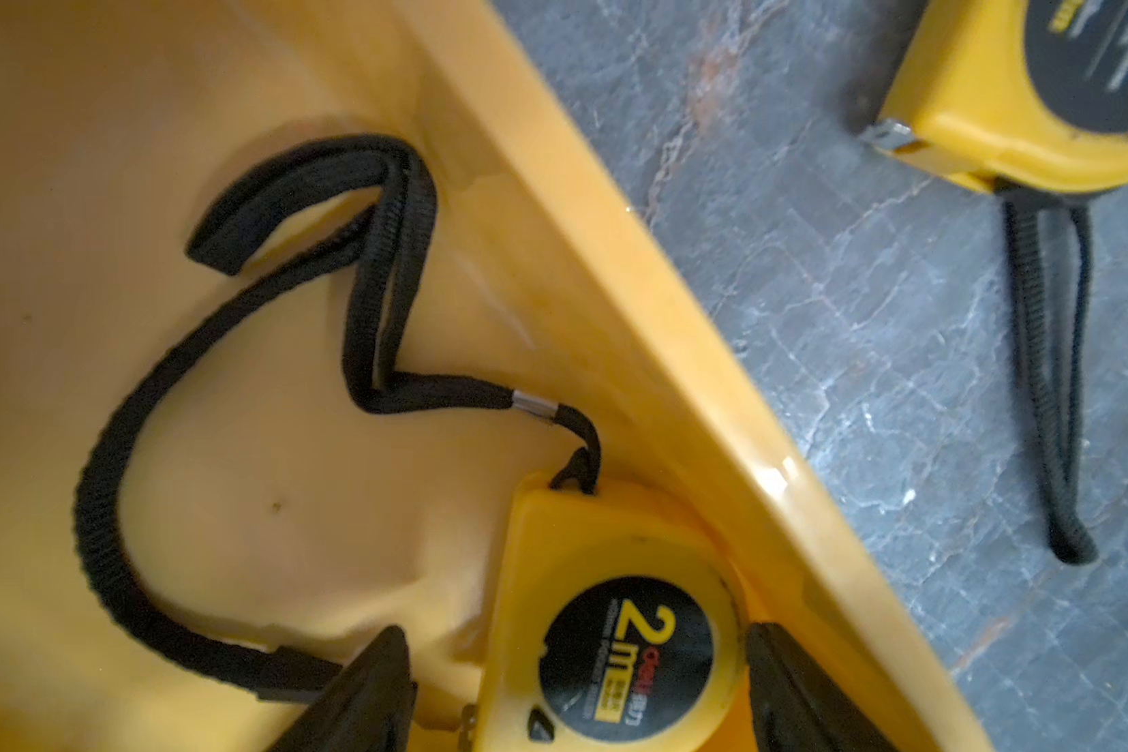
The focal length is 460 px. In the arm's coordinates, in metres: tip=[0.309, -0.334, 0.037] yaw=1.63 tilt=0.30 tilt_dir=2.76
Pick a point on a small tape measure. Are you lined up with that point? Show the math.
Small tape measure: pixel (1045, 95)
Spot straight below the gripper: (572, 656)
Error right in the image ≈ 0.091 m
Error up in the image ≈ 0.104 m
Image right, in the arm's axes = (cos(yaw), sin(yaw)) = (cos(1.63), sin(1.63)) = (-0.059, 0.998)
Image up, in the arm's axes = (-sin(yaw), cos(yaw)) = (-0.998, -0.059)
Move = error right × image right + error up × image up = 0.091 × (-0.059, 0.998) + 0.104 × (-0.998, -0.059) = (-0.109, 0.085) m
Target = tip + move = (0.309, -0.334) + (-0.109, 0.085) = (0.200, -0.249) m
Distance to move = √((-0.109)² + 0.085²) = 0.138 m
Lined up (within 0.02 m)? 0.138 ≥ 0.02, so no
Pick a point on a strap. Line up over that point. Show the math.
Strap: pixel (382, 243)
Spot straight below the gripper: (572, 656)
Error right in the image ≈ -0.035 m
Error up in the image ≈ 0.078 m
Image right, in the arm's axes = (cos(yaw), sin(yaw)) = (cos(1.63), sin(1.63)) = (-0.059, 0.998)
Image up, in the arm's axes = (-sin(yaw), cos(yaw)) = (-0.998, -0.059)
Move = error right × image right + error up × image up = -0.035 × (-0.059, 0.998) + 0.078 × (-0.998, -0.059) = (-0.076, -0.040) m
Target = tip + move = (0.309, -0.334) + (-0.076, -0.040) = (0.233, -0.374) m
Distance to move = √((-0.076)² + (-0.040)²) = 0.086 m
Lined up to begin with (within 0.02 m)? 0.086 ≥ 0.02, so no
